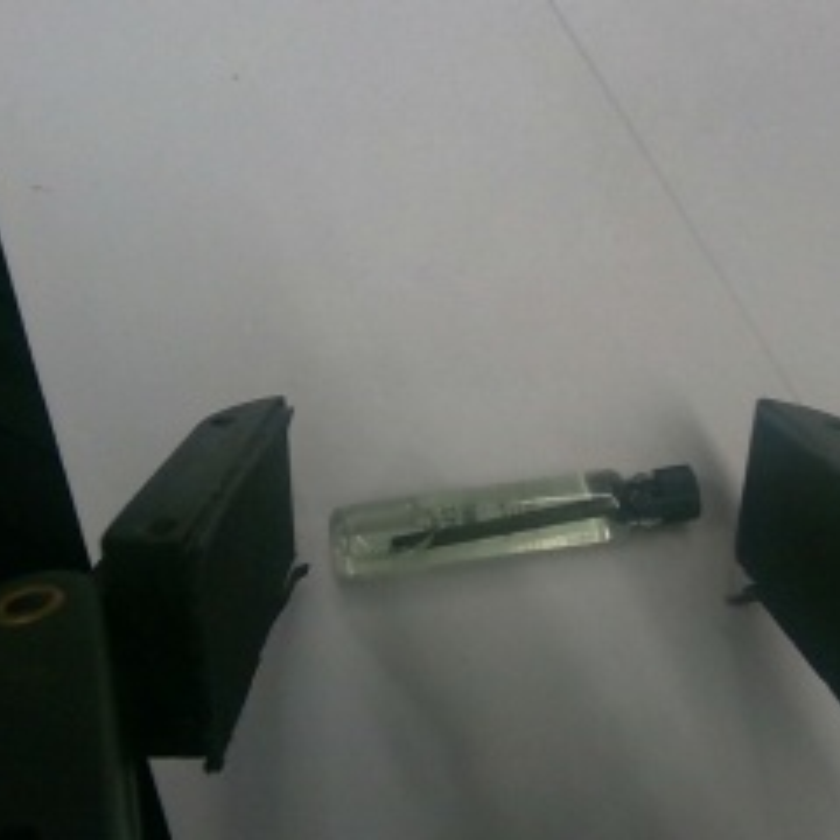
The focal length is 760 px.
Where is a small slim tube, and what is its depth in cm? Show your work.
Pixel: (579, 509)
Edge pixels: (334, 545), (698, 493)
Apparent size = √((698 − 334)² + (545 − 493)²) = 368 px
True size ≈ 5.0 cm
Distance from the camera = focal length × true size ÷ apparent size = 760 × 5.0 ÷ 368 = 10.3 cm
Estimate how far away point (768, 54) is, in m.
0.13
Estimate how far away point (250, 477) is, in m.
0.08
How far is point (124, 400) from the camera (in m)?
0.12
